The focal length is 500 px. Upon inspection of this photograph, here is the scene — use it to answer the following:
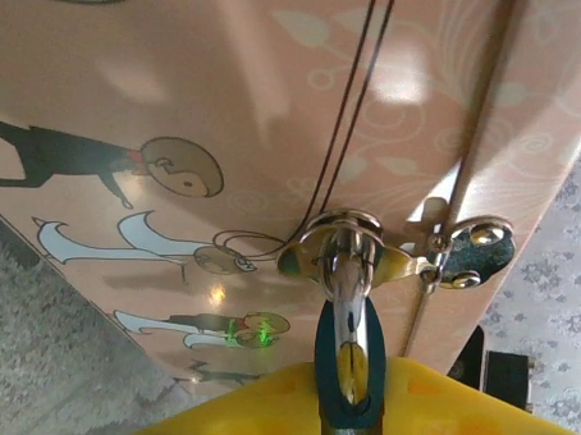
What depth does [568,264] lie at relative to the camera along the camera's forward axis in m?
0.59

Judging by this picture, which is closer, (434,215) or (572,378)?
(434,215)

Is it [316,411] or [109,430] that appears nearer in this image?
[316,411]

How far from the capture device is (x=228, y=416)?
73mm

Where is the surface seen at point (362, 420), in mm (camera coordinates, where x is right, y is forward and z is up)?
(11, 72, -29)

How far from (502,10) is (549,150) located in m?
0.02

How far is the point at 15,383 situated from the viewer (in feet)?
0.45

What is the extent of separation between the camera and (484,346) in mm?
200

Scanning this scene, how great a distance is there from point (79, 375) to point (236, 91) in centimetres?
13.1

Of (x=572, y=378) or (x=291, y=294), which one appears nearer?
(x=291, y=294)

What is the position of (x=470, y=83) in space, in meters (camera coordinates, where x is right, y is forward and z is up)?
(0.023, 0.061, 0.017)

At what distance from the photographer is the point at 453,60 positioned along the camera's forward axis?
0.192 ft

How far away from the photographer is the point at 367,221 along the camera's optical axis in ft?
0.28

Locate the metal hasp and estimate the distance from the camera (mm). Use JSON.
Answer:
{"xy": [342, 256], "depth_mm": 83}

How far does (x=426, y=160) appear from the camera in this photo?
7.3cm

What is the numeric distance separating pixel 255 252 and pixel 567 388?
66.4 centimetres

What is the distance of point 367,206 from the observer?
8.3cm

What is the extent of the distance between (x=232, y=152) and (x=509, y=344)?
64.1 centimetres
